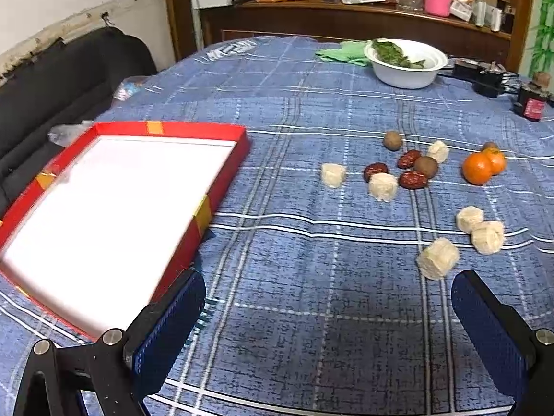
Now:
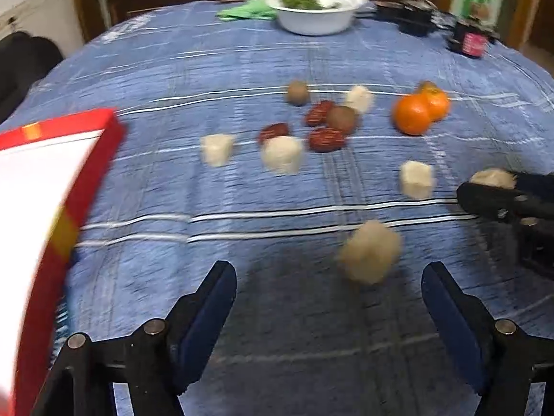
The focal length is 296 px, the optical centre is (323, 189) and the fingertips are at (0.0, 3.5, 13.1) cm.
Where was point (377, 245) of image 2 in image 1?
[442, 257]
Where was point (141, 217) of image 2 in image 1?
[272, 214]
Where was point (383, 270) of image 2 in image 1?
[443, 273]
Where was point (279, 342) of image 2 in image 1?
[370, 309]
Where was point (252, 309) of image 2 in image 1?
[354, 286]
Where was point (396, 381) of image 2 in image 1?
[443, 346]
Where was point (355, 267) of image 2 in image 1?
[426, 269]
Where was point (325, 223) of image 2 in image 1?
[408, 238]
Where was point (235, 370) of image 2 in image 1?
[337, 323]
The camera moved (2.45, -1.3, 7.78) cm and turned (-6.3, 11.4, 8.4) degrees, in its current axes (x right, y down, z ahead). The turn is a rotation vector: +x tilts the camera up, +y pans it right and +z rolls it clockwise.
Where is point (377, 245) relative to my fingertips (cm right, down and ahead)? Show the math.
In image 1: (442, 257)
Lens distortion: too large to triangulate
Depth by eye ≈ 13.8 cm
Right of the camera = (x − centre x) × depth / focal length = (377 − 323) × 13.8 / 296 = 2.5 cm
Down from the camera = (y − centre y) × depth / focal length = (245 − 189) × 13.8 / 296 = 2.6 cm
From the fingertips = (right, down, depth) − fingertips = (2.5, 2.6, 13.8) − (0.0, 3.5, 13.1) = (2.5, -0.9, 0.7) cm
Is that point where the fingertips would close? maybe
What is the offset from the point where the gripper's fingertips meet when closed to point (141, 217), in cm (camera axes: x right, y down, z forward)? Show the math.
In image 1: (272, 214)
Lens distortion: too large to triangulate
Depth by eye ≈ 16.6 cm
Right of the camera ≈ -11.8 cm
Down from the camera ≈ 1.9 cm
From the fingertips = (right, down, depth) − fingertips = (-11.8, 1.9, 16.6) − (0.0, 3.5, 13.1) = (-11.8, -1.6, 3.5) cm
Is that point where the fingertips would close? no
